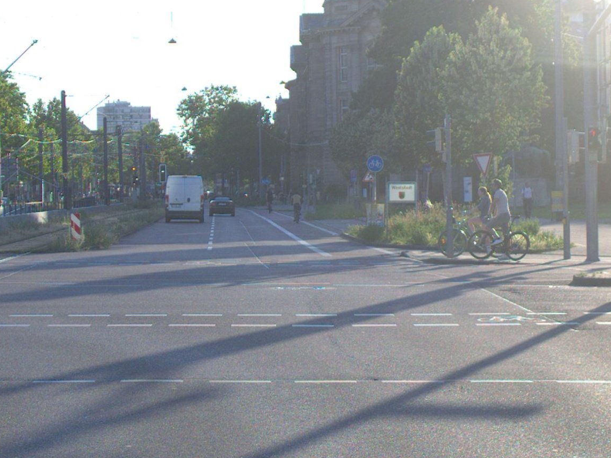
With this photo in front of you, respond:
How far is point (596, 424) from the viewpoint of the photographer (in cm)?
1240

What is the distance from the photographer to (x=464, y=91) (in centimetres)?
5879

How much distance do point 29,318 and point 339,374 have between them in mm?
7865

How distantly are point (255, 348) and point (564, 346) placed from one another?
310cm

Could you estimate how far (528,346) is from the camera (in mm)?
18375

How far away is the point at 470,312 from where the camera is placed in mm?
23576

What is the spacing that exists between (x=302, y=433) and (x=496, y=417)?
5.50ft

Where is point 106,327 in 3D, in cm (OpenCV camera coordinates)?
(-226, 111, 2065)

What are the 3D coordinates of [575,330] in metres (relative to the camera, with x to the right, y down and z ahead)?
(3.01, 1.12, 20.50)

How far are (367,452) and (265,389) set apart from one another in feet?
11.5

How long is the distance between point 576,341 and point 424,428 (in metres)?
7.17

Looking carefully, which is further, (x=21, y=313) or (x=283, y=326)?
(x=21, y=313)

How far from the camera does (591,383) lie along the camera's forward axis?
49.4ft

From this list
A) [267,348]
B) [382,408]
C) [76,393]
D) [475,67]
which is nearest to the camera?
[382,408]

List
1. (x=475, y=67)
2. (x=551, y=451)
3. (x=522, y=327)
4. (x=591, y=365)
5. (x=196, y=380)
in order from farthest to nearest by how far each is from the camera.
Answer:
(x=475, y=67) → (x=522, y=327) → (x=591, y=365) → (x=196, y=380) → (x=551, y=451)

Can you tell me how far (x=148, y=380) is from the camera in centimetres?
1498

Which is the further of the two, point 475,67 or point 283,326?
point 475,67

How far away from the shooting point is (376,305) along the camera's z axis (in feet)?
82.0

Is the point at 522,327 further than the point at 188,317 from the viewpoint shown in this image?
No

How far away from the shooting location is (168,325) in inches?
839

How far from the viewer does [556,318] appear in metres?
22.3

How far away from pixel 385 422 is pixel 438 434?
2.38ft

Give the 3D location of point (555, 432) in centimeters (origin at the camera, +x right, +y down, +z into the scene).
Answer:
(163, 131, 1193)
